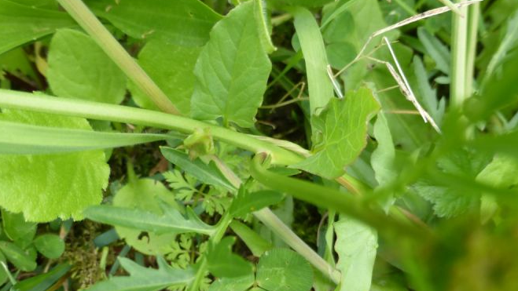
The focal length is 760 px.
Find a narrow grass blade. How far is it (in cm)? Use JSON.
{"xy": [314, 60], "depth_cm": 19.6}
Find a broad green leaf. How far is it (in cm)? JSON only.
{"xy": [148, 9], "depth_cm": 20.3}
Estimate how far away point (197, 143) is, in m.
0.17
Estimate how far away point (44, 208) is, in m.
0.19
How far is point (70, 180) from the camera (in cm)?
19.3
